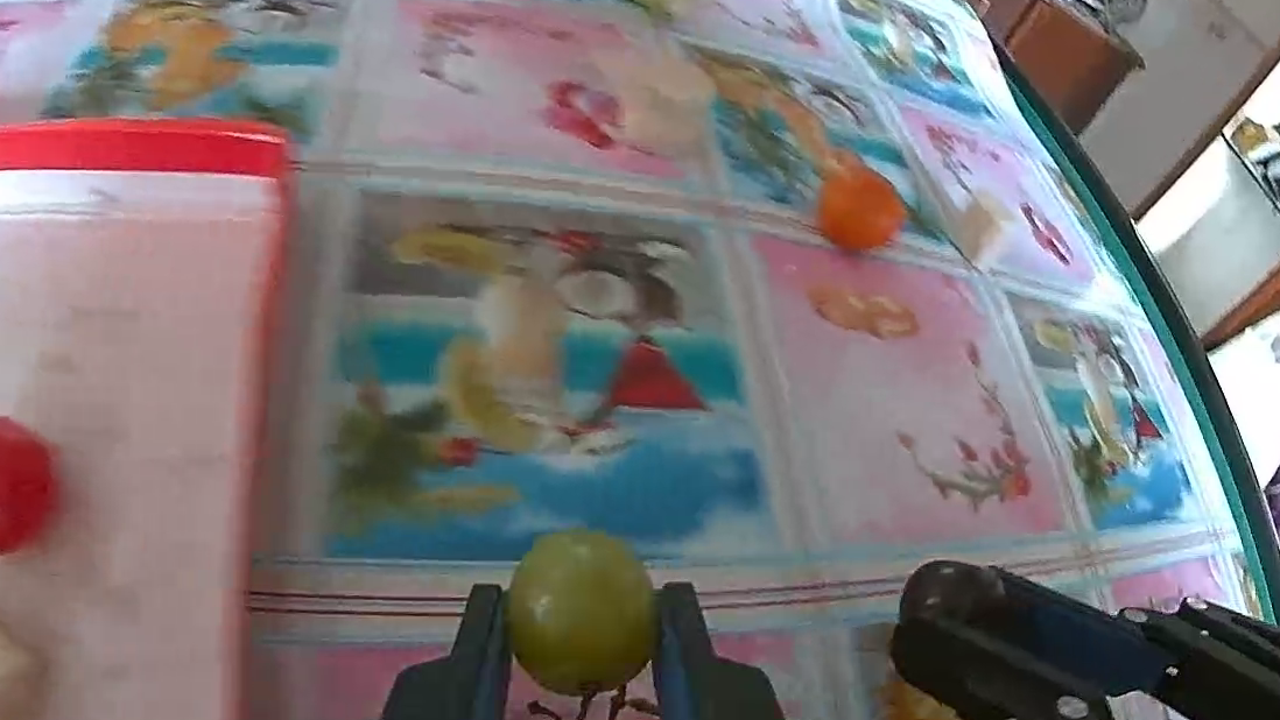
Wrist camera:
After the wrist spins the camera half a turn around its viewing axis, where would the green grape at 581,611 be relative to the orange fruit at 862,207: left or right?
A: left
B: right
B
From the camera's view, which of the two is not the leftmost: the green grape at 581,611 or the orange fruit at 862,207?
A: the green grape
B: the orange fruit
B
